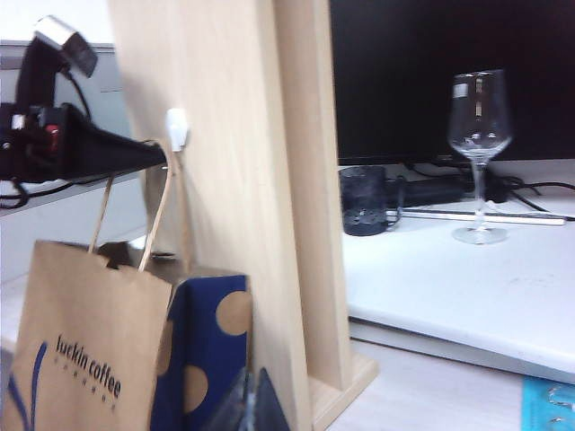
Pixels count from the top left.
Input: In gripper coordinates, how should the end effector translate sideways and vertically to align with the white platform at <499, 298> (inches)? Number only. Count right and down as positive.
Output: 8.5, 8.4
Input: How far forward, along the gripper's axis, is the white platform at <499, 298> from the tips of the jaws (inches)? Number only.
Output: 10.1
